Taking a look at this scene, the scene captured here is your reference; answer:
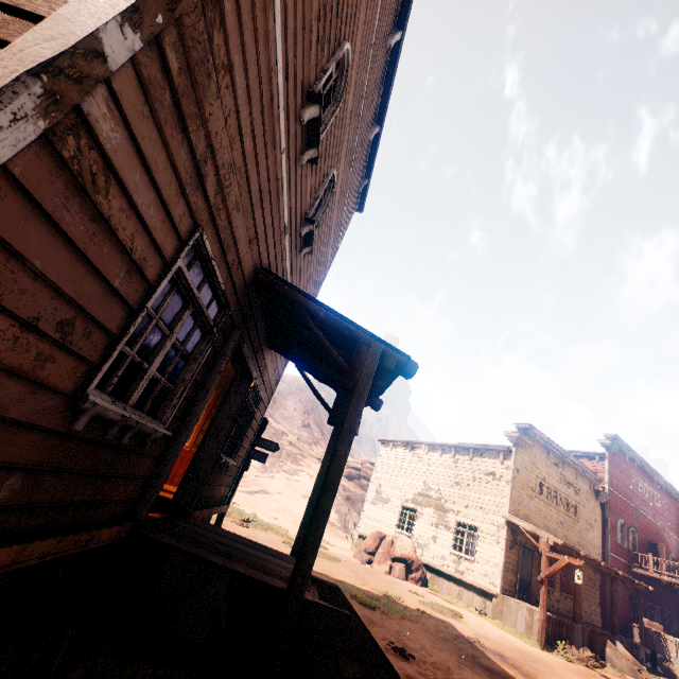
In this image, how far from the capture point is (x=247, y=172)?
3211mm

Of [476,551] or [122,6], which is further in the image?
[476,551]

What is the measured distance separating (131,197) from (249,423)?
5993 mm

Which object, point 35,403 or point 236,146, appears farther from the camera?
point 236,146

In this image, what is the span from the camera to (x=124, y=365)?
99.8 inches

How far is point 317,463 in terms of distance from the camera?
42812 mm

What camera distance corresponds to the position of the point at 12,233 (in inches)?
55.4

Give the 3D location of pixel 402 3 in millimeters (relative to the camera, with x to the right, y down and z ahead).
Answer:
(1312, -6981, 7059)

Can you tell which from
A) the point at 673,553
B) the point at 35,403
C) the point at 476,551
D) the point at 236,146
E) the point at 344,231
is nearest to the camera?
the point at 35,403

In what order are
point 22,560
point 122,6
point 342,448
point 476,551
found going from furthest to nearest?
point 476,551, point 342,448, point 22,560, point 122,6

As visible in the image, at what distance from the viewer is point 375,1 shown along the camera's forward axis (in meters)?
5.27

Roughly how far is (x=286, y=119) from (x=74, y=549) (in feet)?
14.2

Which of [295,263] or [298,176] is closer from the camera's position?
[298,176]

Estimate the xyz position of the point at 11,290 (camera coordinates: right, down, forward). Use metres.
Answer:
(-1.44, -0.22, 1.49)

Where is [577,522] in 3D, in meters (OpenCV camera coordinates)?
(13.71, 10.54, 19.55)

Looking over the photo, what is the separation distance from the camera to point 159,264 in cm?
244

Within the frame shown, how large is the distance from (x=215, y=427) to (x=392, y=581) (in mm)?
12765

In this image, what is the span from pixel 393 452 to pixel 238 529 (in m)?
13.9

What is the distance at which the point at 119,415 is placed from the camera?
2502 millimetres

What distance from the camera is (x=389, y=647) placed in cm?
607

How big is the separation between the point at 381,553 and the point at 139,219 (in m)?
18.4

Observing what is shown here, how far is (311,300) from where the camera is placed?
4.52 metres

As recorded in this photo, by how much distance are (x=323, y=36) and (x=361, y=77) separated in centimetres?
274
